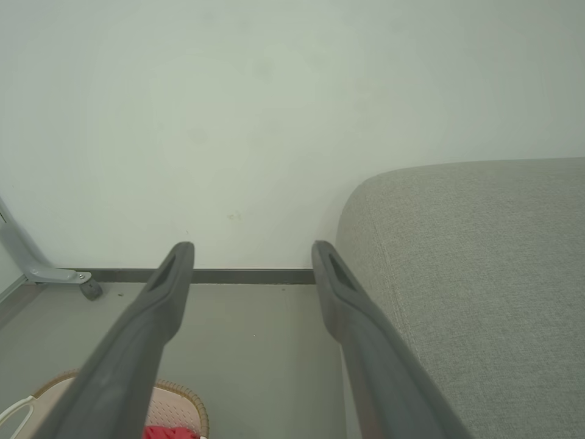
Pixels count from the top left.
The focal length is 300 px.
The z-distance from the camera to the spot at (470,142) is 22.0 in.
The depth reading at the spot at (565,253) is 11.0 in.
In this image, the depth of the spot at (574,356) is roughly 7.9 in.
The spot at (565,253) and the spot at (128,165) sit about 28.0 in from each other.
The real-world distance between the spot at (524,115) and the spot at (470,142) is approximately 3.4 in.
